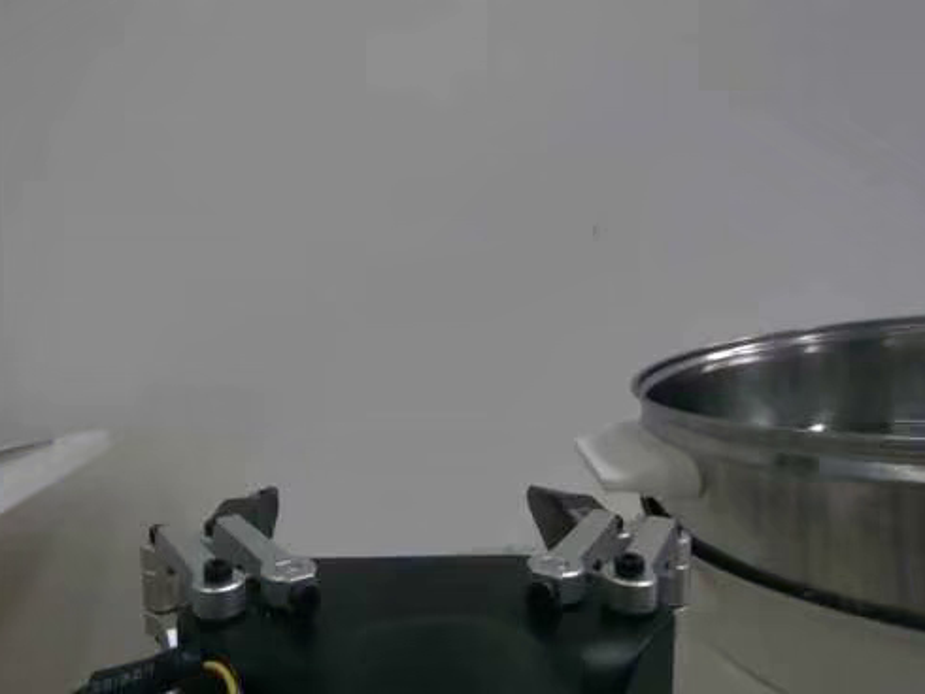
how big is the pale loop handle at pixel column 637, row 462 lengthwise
My estimate is 6.3 centimeters.
